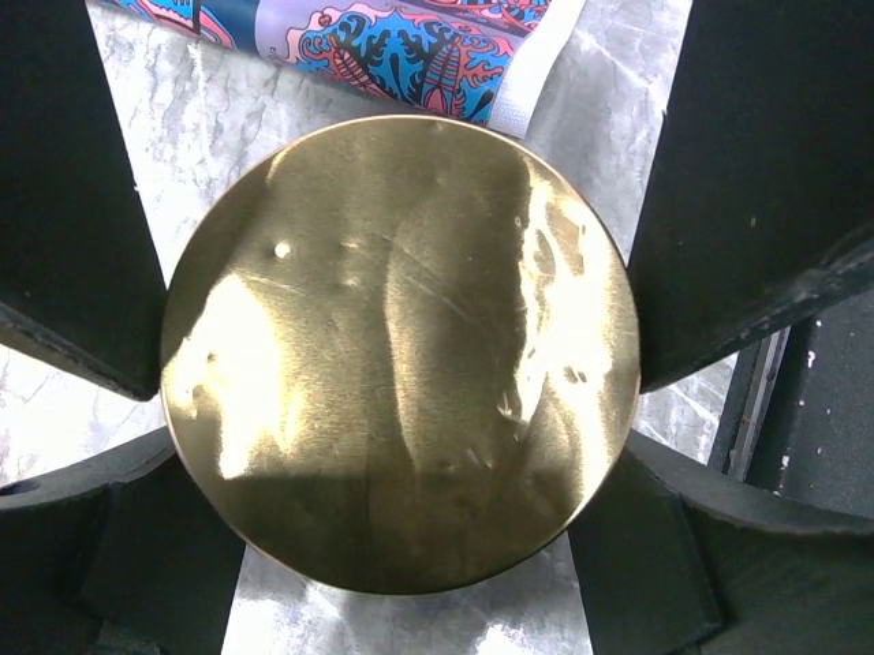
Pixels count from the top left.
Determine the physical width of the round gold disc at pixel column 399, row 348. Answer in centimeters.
Close to 8 cm.
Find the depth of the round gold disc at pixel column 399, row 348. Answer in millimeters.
Maybe 88 mm.
